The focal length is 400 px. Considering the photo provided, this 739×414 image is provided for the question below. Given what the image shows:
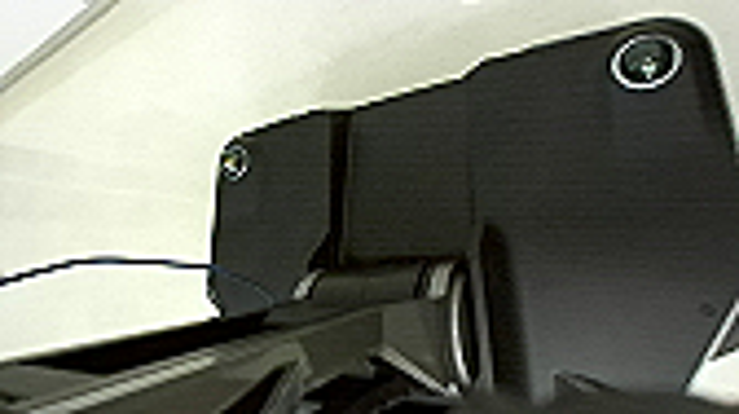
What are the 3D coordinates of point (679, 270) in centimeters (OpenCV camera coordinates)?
(27.2, 5.6, 34.7)

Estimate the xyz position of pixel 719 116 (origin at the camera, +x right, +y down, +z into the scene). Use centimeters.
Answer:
(31.0, -8.0, 35.1)

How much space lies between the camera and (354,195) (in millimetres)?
556

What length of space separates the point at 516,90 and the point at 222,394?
0.404 metres

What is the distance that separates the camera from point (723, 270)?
333mm

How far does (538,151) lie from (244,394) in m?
0.359

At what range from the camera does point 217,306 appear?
23.68 inches

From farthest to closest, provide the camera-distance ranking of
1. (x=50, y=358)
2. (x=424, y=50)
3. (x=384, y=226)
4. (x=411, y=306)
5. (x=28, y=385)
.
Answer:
(x=424, y=50)
(x=384, y=226)
(x=411, y=306)
(x=50, y=358)
(x=28, y=385)

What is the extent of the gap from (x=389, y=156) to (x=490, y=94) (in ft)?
0.526

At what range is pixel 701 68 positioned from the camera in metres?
0.361

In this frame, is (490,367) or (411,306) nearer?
(411,306)

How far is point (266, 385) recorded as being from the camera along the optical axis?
0.171m

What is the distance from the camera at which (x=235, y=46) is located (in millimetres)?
1034

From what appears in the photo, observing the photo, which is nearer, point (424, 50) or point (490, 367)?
point (490, 367)

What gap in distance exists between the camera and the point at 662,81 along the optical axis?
0.372m

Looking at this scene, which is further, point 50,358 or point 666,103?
point 666,103

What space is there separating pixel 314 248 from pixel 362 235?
66 millimetres

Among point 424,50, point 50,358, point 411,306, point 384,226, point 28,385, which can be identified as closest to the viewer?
point 28,385

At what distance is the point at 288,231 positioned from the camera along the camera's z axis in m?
0.556

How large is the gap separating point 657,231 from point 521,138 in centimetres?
15.0

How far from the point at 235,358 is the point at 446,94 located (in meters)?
0.455

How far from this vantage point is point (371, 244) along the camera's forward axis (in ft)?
1.708

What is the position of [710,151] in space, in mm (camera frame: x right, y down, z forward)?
(302, -48, 350)
